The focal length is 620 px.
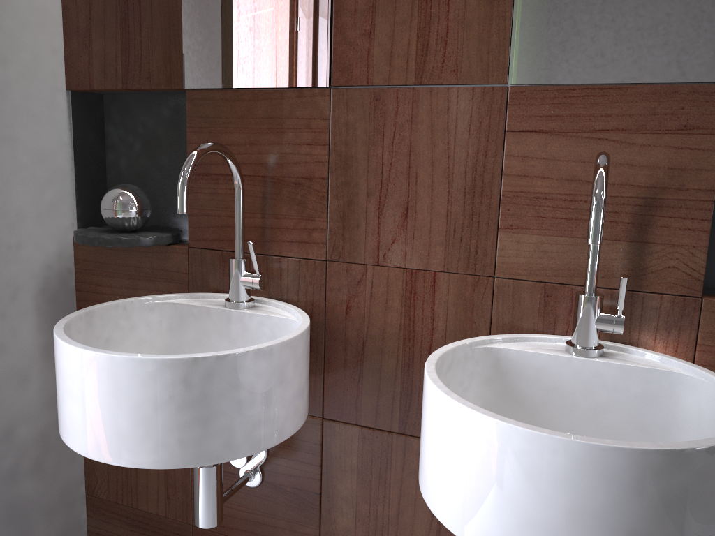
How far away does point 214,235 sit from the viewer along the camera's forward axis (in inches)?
49.6

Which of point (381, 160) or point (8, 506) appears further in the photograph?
point (8, 506)

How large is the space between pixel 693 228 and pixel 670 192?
6 cm

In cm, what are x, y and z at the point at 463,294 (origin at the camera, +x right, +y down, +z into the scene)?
(19, 5, 109)

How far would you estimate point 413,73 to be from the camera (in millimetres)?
1058

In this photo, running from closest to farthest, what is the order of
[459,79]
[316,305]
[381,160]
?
[459,79], [381,160], [316,305]

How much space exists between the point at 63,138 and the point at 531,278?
3.37 ft

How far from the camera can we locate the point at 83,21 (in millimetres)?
1299

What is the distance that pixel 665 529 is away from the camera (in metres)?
0.64

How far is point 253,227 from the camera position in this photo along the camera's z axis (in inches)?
48.1

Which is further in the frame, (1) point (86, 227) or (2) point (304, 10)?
(1) point (86, 227)

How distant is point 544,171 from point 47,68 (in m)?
1.03

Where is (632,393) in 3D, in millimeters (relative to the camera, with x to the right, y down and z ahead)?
(413, 188, 928)

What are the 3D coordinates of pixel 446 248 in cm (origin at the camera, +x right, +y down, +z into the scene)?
(16, -3, 108)

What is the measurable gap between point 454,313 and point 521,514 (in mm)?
459

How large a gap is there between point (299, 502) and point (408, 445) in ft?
0.94

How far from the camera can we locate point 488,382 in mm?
1003

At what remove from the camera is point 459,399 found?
0.74m

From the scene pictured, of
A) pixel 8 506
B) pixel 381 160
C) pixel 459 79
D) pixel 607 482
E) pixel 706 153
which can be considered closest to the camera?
pixel 607 482

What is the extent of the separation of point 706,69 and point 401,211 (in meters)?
0.51

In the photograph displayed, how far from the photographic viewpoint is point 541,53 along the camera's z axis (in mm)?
974

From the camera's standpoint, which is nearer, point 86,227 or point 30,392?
point 30,392

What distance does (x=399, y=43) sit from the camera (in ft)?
3.48
